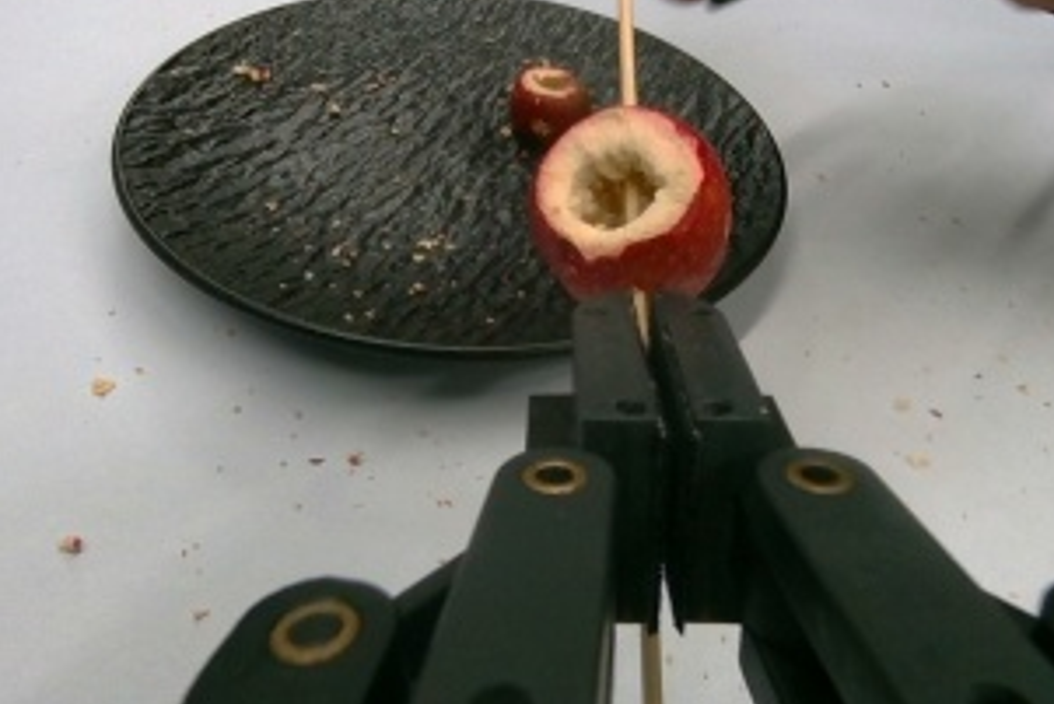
The cored red fruit at (632,201) measures 25 millimetres across.
In camera coordinates, the cored red fruit at (632,201) has a depth of 98 millimetres.
The round black plate sits 236 millimetres from the camera.
A straight line from the cored red fruit at (632,201) to the round black plate at (323,176) would be 163 millimetres long.
